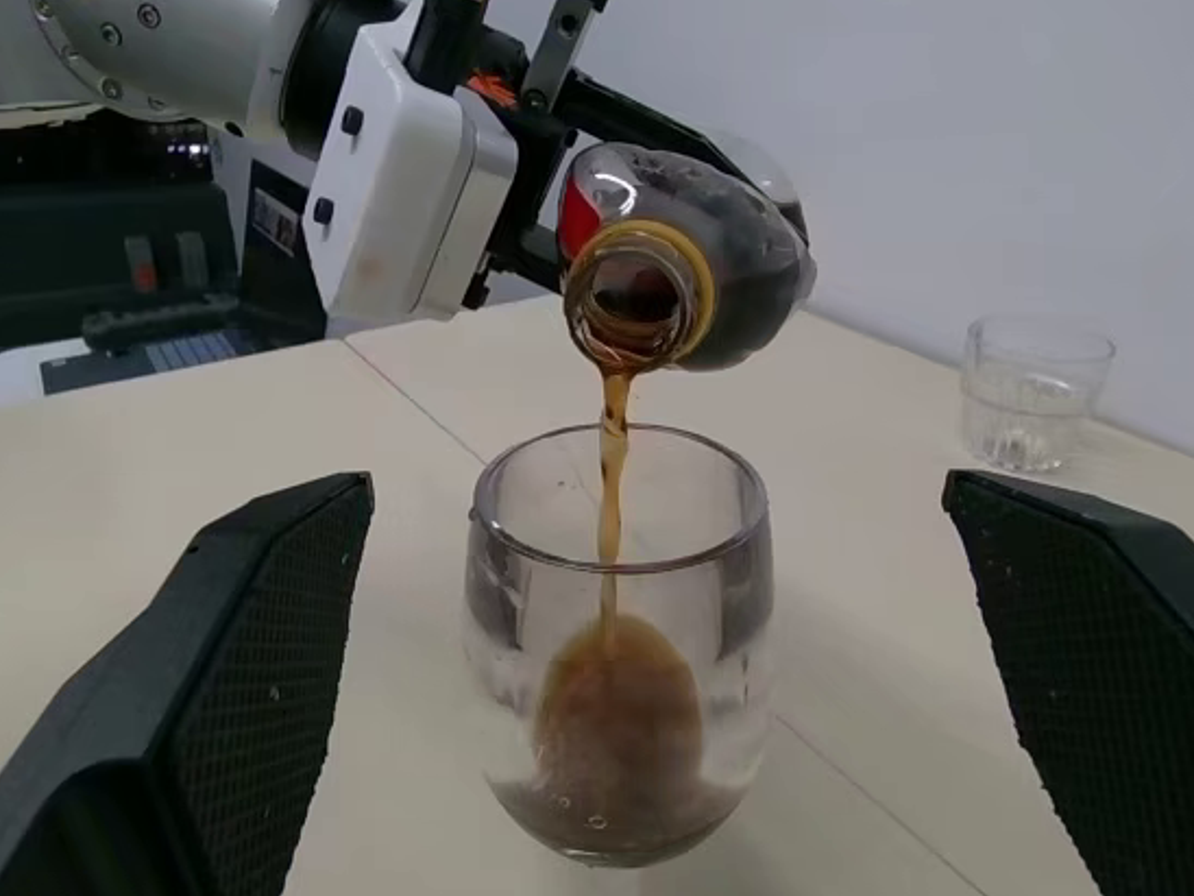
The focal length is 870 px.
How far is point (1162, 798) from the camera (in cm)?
6.6
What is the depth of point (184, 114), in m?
0.23
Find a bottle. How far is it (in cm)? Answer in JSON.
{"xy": [687, 269], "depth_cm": 15.5}
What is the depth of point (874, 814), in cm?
30.7
